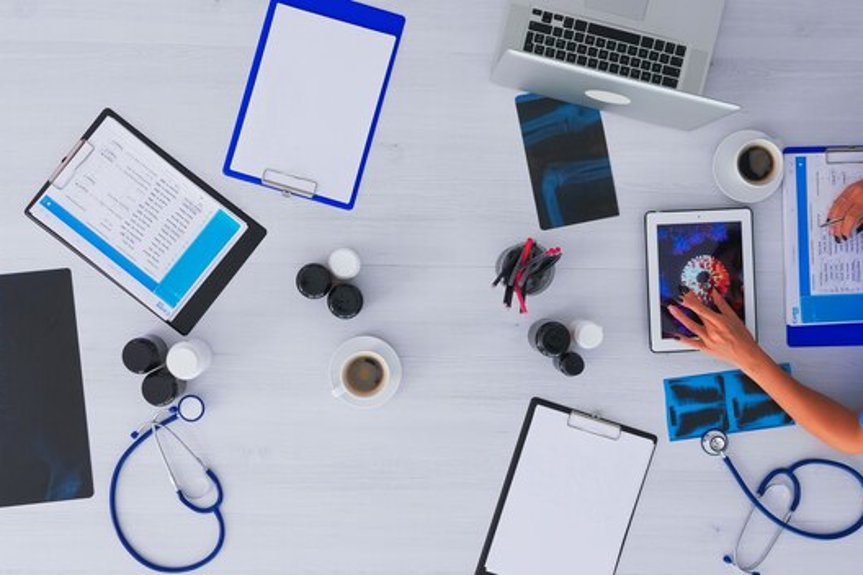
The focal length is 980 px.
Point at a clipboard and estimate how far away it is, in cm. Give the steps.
Position in the image: (144, 221)
Edges: (62, 159), (228, 283)
Apparent size = sqrt((228 - 62)**2 + (283 - 159)**2) = 207 px
Real size ~ 33.8 cm
Distance from the camera = focal length * real size / apparent size = 980 * 33.8 / 207 = 160.0 cm
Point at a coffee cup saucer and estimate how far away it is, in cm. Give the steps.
Position in the image: (733, 175)
Edges: (731, 134), (757, 201)
Apparent size = sqrt((757 - 731)**2 + (201 - 134)**2) = 72 px
Real size ~ 11.8 cm
Distance from the camera = focal length * real size / apparent size = 980 * 11.8 / 72 = 160.6 cm
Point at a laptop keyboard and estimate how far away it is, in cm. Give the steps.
Position in the image: (605, 48)
Edges: (528, 28), (682, 67)
Apparent size = sqrt((682 - 528)**2 + (67 - 28)**2) = 159 px
Real size ~ 25.4 cm
Distance from the camera = focal length * real size / apparent size = 980 * 25.4 / 159 = 156.6 cm
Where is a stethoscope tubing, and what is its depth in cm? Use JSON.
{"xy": [798, 497], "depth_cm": 161.9}
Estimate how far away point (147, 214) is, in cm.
159.5
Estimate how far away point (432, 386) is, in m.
1.61
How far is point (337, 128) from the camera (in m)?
1.60
